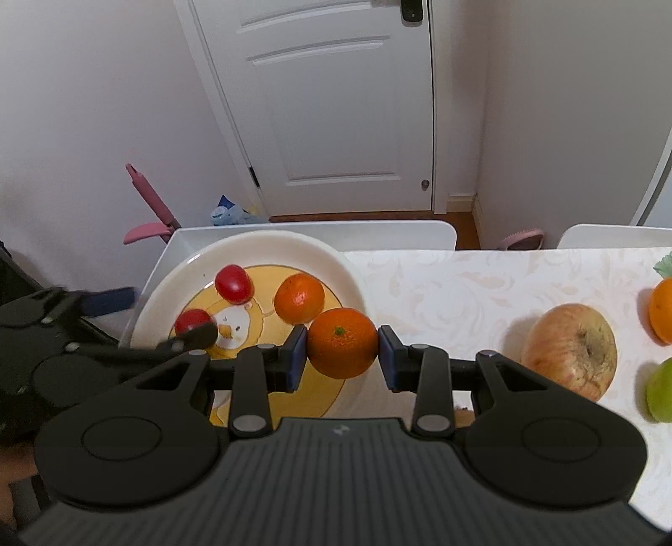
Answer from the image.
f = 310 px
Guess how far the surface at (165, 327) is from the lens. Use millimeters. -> 242
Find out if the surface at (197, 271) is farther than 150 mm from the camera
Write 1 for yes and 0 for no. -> 1
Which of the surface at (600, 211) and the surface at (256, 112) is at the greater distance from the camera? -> surface at (256, 112)
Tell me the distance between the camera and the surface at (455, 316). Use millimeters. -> 228
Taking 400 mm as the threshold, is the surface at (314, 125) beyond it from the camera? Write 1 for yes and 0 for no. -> 1
